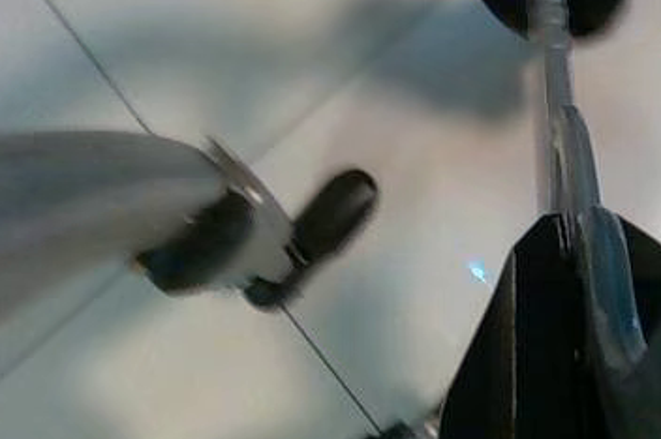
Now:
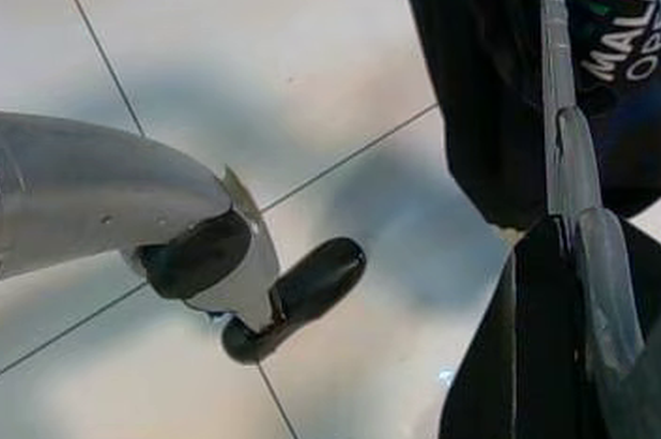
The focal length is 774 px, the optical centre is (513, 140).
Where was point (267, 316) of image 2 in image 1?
[287, 266]
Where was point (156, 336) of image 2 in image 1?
[179, 300]
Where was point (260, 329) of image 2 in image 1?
[281, 279]
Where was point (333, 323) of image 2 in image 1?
[358, 253]
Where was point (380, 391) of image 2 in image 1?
[419, 323]
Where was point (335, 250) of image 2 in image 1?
[346, 188]
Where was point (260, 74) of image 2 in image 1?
[229, 6]
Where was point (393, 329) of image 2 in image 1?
[422, 259]
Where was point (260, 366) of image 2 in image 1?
[288, 313]
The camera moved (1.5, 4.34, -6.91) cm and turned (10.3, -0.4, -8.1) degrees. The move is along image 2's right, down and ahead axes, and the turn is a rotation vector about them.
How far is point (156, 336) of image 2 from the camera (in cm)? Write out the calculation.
In image 1: (179, 300)
Lens distortion: small
Without the rotation = (179, 300) rotated by (-10.3, 0.4, 8.1) degrees = (139, 399)
Parallax in y = 399 - 336 = 63 px
Pixels from centre = 399 - 140 = 259 px
Depth = (focal length * move down - pixels from centre * move ahead) / parallax = (774 * 4.34 - 259 * (-6.91)) / 63 = (3359.16 - (-1789.69)) / 63 = 5148.85 / 63 = 81.7 cm
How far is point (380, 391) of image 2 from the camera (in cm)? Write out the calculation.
In image 1: (419, 323)
Lens distortion: small
Without the rotation = (419, 323) rotated by (-10.3, 0.4, 8.1) degrees = (382, 461)
Parallax in y = 461 - 391 = 70 px
Pixels from centre = 461 - 140 = 321 px
Depth = (focal length * move down - pixels from centre * move ahead) / parallax = (774 * 4.34 - 321 * (-6.91)) / 70 = (3359.16 - (-2218.11)) / 70 = 5577.27 / 70 = 79.7 cm
